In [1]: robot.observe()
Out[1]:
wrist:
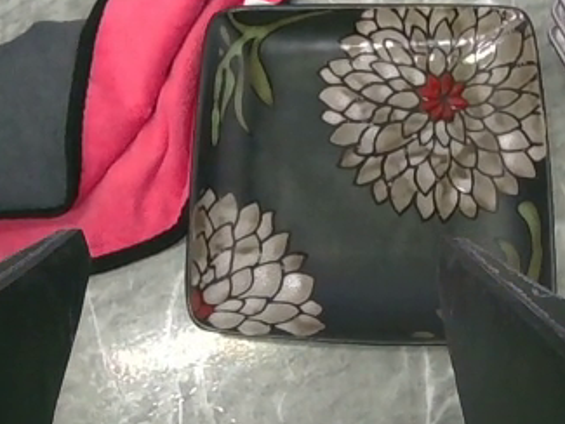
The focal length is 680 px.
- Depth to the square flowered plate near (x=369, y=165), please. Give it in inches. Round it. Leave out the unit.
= 15
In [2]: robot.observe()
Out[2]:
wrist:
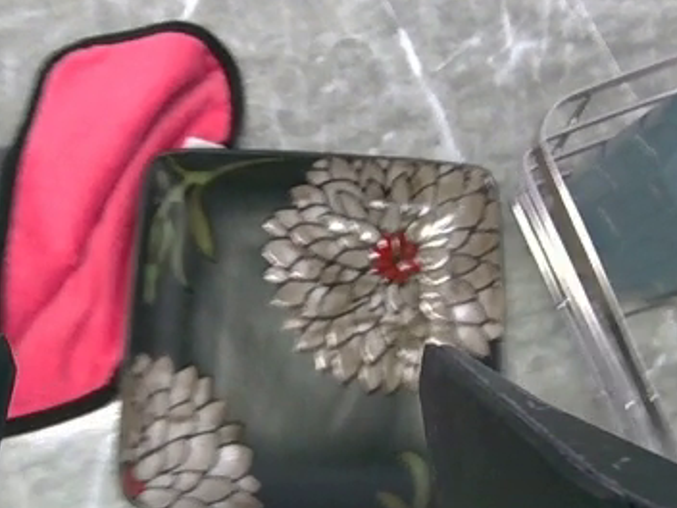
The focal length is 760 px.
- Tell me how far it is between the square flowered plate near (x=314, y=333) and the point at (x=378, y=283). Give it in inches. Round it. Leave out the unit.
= 2
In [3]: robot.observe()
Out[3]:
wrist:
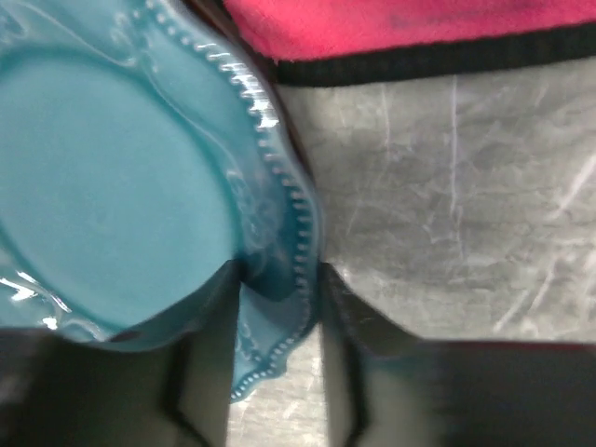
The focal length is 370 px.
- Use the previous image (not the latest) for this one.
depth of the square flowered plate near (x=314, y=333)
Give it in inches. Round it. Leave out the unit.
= 16
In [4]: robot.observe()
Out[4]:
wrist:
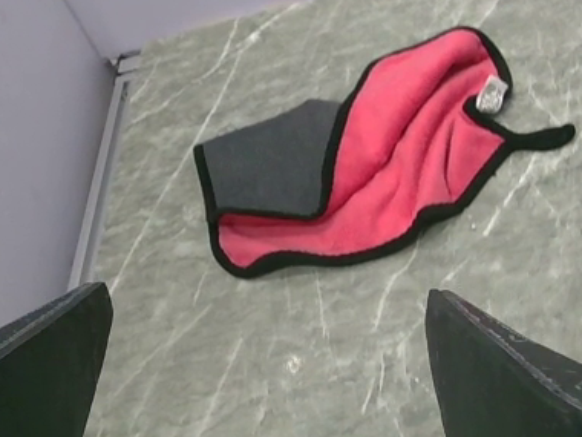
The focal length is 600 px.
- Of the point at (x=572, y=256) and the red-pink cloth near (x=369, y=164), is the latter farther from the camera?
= Yes.
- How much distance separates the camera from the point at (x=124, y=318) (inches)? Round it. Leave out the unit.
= 18
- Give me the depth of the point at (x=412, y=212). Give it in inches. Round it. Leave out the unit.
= 17
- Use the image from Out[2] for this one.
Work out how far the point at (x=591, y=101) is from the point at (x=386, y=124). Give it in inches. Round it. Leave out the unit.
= 5
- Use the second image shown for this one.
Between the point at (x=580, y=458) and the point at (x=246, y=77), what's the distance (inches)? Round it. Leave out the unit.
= 15
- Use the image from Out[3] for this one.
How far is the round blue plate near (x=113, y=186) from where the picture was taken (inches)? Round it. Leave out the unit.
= 6
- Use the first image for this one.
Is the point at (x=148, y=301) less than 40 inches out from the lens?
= Yes.
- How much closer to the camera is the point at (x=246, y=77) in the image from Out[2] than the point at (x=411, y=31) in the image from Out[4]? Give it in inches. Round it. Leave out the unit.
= 5
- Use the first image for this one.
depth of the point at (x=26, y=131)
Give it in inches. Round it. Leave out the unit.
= 16
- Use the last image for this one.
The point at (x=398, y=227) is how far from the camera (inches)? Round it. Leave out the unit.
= 17
